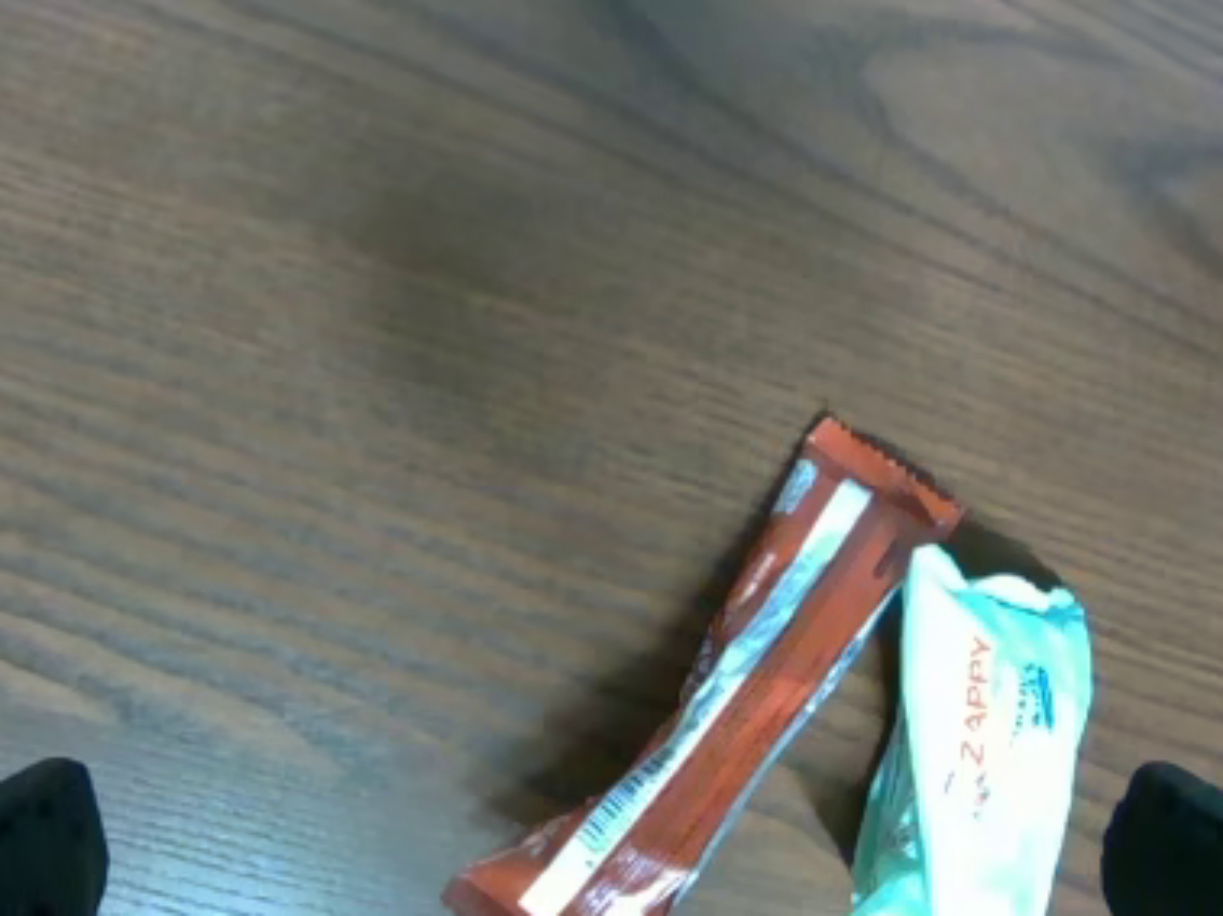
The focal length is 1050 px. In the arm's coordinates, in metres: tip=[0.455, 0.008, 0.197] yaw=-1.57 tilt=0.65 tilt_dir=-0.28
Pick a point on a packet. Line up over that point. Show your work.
Packet: at (571, 898)
Spot straight below the gripper: (443, 689)
Error right in the picture ≈ 0.030 m
Error up in the picture ≈ -0.047 m
Picture right, in the arm's axes = (cos(yaw), sin(yaw)) = (cos(-1.57), sin(-1.57)) = (0.001, -1.000)
Picture up, in the arm's axes = (-sin(yaw), cos(yaw)) = (1.000, 0.001)
Move = error right * picture right + error up * picture up = 0.030 * (0.001, -1.000) + (-0.047) * (1.000, 0.001) = (-0.047, -0.030) m
New position = tip + move = (0.455, 0.008) + (-0.047, -0.030) = (0.408, -0.022) m
Distance to move = sqrt((-0.047)^2 + (-0.030)^2) = 0.056 m
Already lined up (within 0.02 m)? 0.056 >= 0.02, so no
